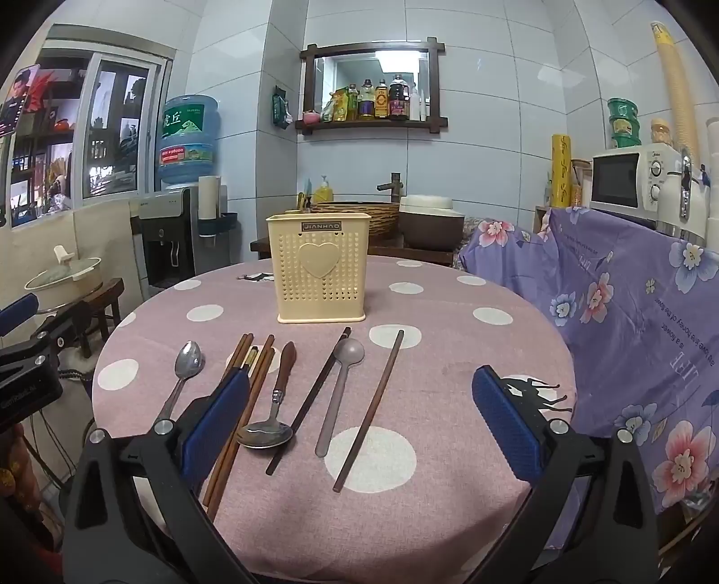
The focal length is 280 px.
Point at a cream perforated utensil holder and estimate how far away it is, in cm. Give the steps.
Position in the image: (318, 250)
Endpoints: (273, 267), (366, 267)
Size in the image = 366 − 273 = 93 px
Real size ≈ 12.8 cm
Distance = focal length × real size / size in the image = 280 × 12.8 / 93 = 38.5 cm
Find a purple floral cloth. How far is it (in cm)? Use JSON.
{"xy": [588, 276], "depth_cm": 67.1}
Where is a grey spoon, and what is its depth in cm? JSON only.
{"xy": [348, 351], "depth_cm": 31.0}
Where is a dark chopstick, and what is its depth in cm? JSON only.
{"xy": [308, 402], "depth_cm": 24.2}
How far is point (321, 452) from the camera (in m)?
0.187
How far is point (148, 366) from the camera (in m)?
0.261
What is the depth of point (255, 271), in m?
0.649
